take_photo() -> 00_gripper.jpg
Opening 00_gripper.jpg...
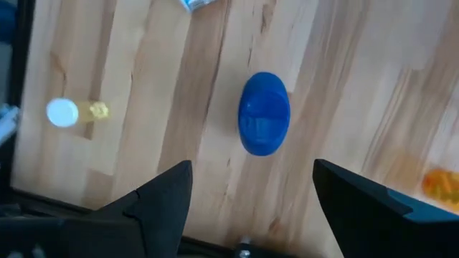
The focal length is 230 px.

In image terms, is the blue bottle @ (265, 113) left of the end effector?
No.

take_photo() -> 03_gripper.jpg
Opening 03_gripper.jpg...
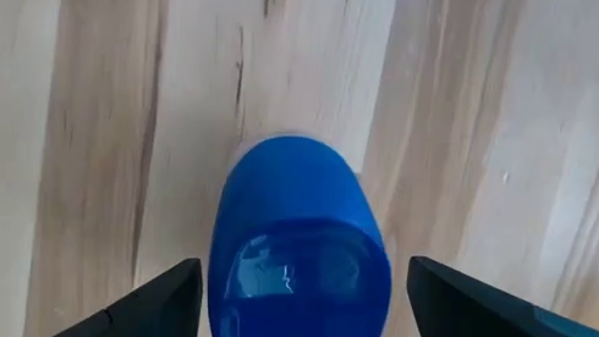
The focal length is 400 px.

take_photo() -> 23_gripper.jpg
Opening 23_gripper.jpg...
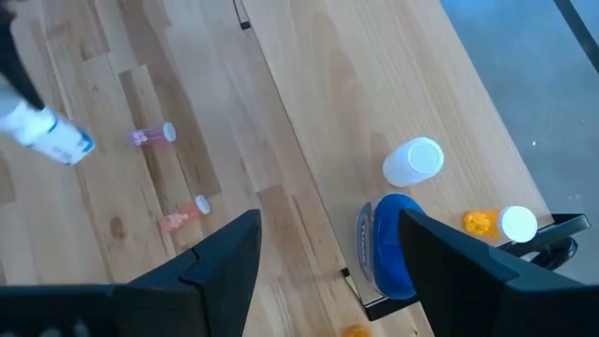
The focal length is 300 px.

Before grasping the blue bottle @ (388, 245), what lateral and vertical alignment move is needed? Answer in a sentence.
The horizontal and vertical correction to target the blue bottle @ (388, 245) is 4.2 cm to the right and 5.8 cm down.

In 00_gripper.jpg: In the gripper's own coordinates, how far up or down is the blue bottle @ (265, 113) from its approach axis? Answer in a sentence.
Seen from the wrist camera, the blue bottle @ (265, 113) sits off the gripper axis vertically, at 0.5 cm up.

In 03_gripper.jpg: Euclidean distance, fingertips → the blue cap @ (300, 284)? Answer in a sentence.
From the fingertips, the distance to the blue cap @ (300, 284) comes to 2.1 cm.

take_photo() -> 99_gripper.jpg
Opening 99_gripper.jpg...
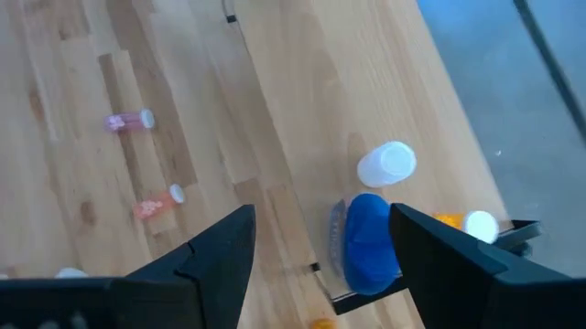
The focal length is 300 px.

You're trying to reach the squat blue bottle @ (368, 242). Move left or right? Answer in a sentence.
The lateral correction needed for the squat blue bottle @ (368, 242) is to the right.

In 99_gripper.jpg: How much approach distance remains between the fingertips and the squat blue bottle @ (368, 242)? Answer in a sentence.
Counting only the direction the gripper points, the squat blue bottle @ (368, 242) is ahead of the jaw tips by 6.8 cm.

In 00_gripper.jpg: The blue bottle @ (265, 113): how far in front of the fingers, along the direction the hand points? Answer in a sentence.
Along where the gripper points, the separation between its tips and the blue bottle @ (265, 113) is 7.4 cm.

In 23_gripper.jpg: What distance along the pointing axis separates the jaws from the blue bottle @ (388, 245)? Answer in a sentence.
The forward distance from the fingertips along the approach axis to the blue bottle @ (388, 245) is 6.8 cm.

